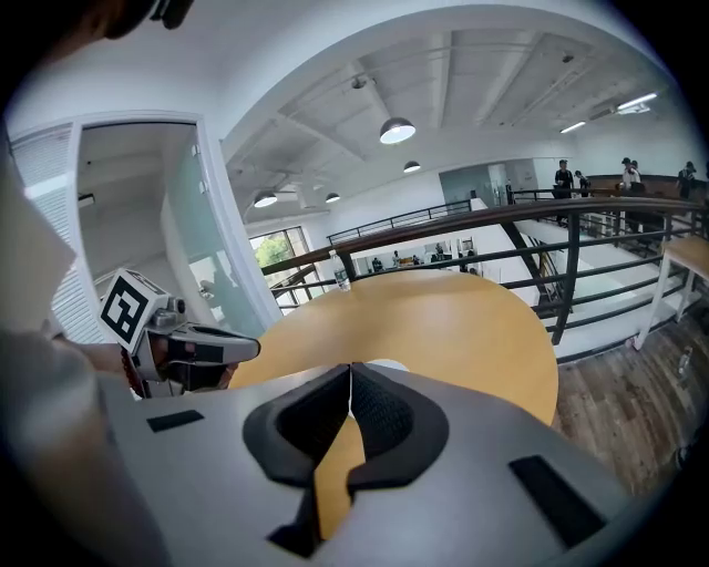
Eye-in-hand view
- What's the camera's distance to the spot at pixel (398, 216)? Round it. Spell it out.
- Five hundred seventy-two centimetres
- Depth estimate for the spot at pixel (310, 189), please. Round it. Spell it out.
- Four hundred thirteen centimetres
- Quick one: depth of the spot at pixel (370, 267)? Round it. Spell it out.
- Five hundred sixty-seven centimetres
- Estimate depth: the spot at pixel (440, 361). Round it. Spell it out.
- Thirty-two centimetres
